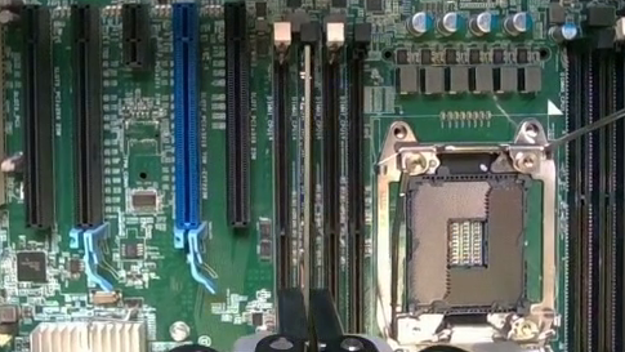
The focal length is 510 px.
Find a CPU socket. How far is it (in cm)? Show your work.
Location: (467, 237)
Opposite edges: (374, 244), (556, 244)
Size in pixels = 556 - 374 = 182 px
Real size ~ 7.8 cm
Distance from the camera = focal length * real size / size in pixels = 510 * 7.8 / 182 = 21.9 cm
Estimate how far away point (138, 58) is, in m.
0.204
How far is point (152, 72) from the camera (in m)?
0.211
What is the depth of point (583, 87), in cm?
20.9
